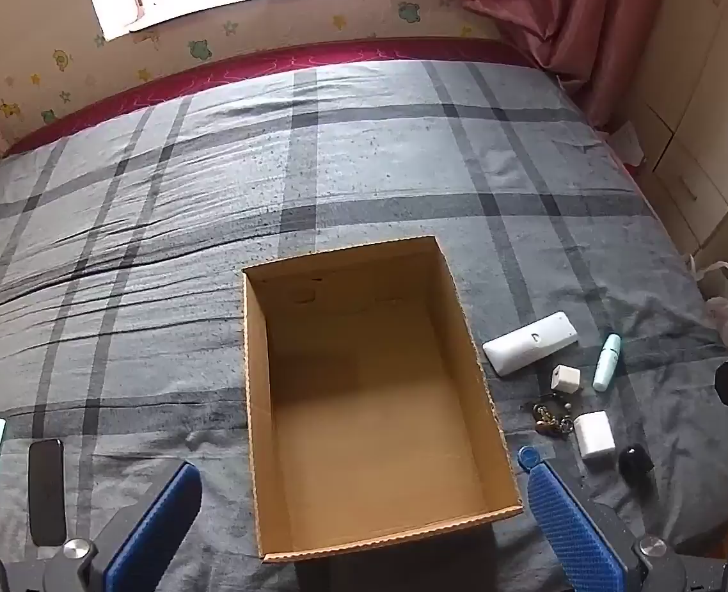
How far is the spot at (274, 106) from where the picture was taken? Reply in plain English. The spot at (274, 106) is at a depth of 79.6cm.
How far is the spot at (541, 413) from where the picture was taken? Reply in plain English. The spot at (541, 413) is at a depth of 41.8cm.
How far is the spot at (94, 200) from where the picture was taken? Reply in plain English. The spot at (94, 200) is at a depth of 68.9cm.
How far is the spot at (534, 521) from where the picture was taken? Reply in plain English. The spot at (534, 521) is at a depth of 34.1cm.
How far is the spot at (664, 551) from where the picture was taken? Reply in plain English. The spot at (664, 551) is at a depth of 5.3cm.
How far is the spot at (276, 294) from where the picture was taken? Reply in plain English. The spot at (276, 294) is at a depth of 45.5cm.
